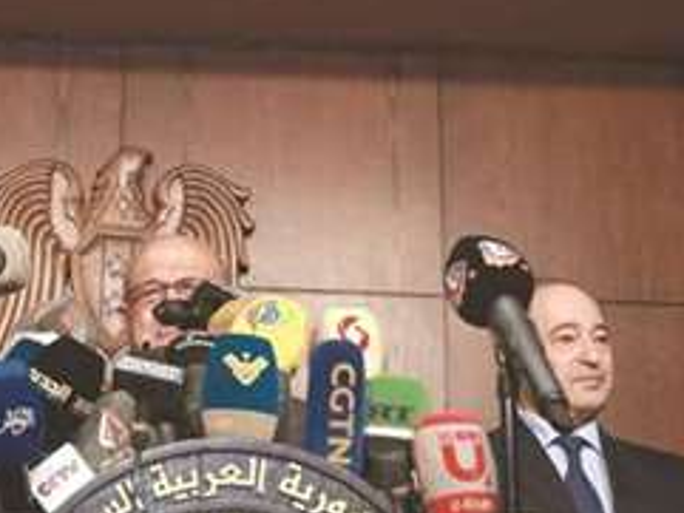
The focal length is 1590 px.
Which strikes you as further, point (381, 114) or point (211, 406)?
point (381, 114)

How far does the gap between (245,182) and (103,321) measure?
548 millimetres

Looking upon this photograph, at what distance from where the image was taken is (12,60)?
436cm

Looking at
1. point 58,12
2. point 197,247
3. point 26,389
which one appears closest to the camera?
point 26,389

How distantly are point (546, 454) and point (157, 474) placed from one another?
1.33 metres

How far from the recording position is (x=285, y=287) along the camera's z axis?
4.34 m

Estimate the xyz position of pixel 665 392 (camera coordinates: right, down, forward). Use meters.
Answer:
(0.87, 0.37, 4.42)

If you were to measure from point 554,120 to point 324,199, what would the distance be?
69 cm

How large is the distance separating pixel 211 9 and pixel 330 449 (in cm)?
242

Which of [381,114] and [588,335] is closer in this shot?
[588,335]

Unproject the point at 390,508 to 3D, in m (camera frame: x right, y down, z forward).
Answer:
(0.06, 0.30, 1.90)

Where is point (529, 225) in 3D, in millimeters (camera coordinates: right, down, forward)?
(507, -83, 4466)

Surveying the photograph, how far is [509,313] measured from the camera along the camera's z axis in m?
2.11

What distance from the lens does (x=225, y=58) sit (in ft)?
14.6

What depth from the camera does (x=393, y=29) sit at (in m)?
4.39

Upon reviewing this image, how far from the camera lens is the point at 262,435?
197 centimetres

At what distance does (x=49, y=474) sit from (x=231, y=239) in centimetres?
243

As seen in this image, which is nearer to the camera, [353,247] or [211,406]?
[211,406]

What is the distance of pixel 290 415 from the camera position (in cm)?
237

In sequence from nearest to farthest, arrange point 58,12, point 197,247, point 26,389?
point 26,389 < point 197,247 < point 58,12

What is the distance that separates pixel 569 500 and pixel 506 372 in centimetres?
89

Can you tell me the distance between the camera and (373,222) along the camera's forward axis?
4.40m

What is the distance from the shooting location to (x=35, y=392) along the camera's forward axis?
6.41 feet
